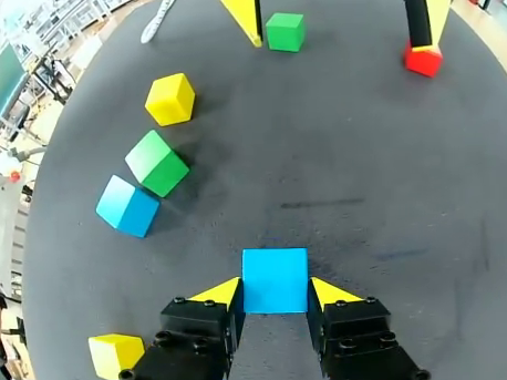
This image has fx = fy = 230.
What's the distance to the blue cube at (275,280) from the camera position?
The blue cube at (275,280) sits about 10.1 centimetres away.
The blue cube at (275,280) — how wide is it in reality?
2.9 centimetres, roughly.
